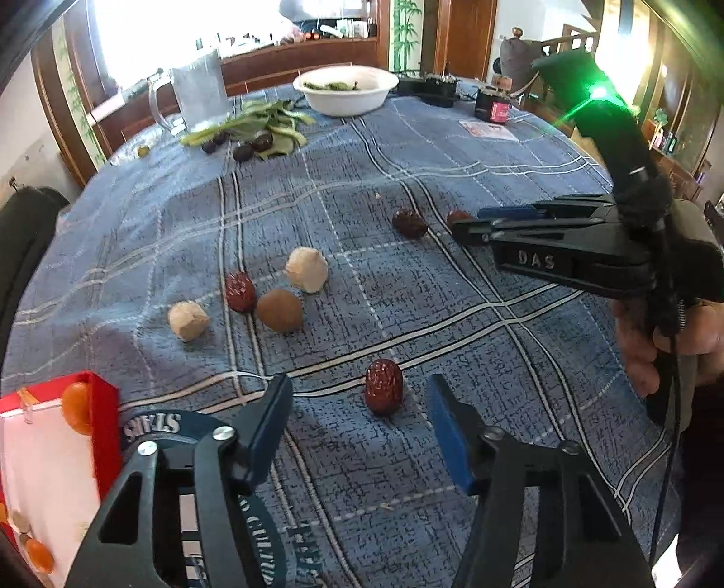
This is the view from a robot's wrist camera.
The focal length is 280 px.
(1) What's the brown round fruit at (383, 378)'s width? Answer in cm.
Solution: Something like 1.8 cm.
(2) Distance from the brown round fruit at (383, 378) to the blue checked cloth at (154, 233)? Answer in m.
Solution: approx 0.242 m
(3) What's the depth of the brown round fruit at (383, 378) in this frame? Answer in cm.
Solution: The brown round fruit at (383, 378) sits about 12.8 cm away.
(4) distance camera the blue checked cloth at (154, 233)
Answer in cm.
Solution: I'd say 20.5 cm.
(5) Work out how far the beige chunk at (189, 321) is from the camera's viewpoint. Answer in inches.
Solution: It's about 5.5 in away.
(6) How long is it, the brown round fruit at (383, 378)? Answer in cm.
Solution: My estimate is 2.8 cm.
